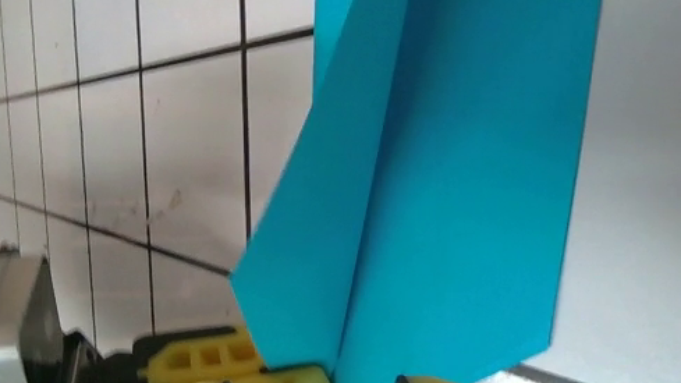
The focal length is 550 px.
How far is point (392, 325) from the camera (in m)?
0.179
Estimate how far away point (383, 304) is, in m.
0.180
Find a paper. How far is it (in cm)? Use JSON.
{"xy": [467, 197], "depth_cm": 15.4}
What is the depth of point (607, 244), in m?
0.128
